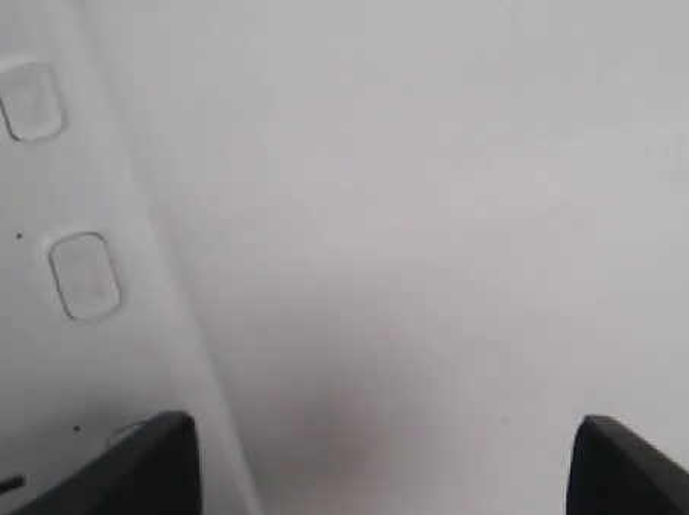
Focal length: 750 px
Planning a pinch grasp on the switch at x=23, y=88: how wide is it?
It's about 11 mm across.
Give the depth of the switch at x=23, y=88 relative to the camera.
Roughly 163 mm.
